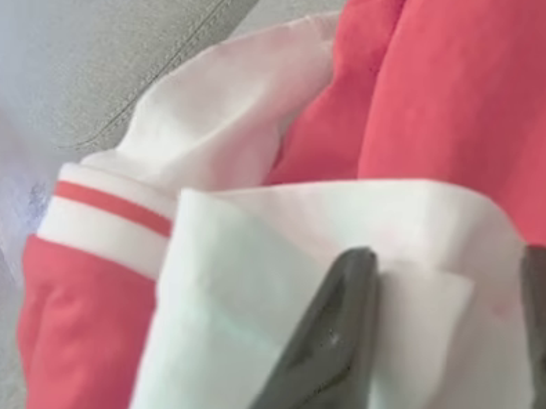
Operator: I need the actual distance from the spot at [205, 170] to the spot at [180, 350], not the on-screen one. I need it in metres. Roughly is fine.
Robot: Approx. 0.06 metres
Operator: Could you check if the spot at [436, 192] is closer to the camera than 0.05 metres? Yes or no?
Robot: No
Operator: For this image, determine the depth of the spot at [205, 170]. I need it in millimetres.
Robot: Approx. 152 millimetres
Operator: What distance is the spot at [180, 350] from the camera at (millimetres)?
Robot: Approx. 105 millimetres
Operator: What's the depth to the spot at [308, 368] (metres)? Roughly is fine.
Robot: Approx. 0.08 metres
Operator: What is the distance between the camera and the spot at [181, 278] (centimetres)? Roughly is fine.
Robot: Approx. 11 centimetres
